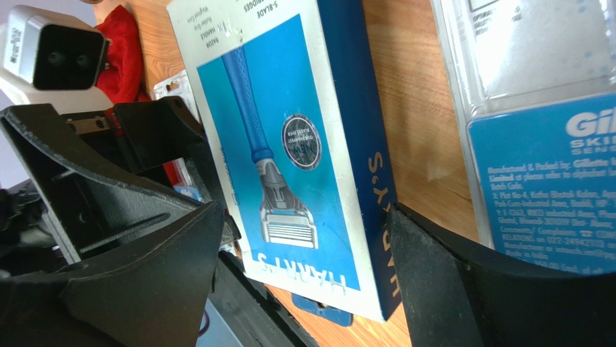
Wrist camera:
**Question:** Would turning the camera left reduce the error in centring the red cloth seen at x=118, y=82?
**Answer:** yes

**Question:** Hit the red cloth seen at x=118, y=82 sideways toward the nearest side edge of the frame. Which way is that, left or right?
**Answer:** left

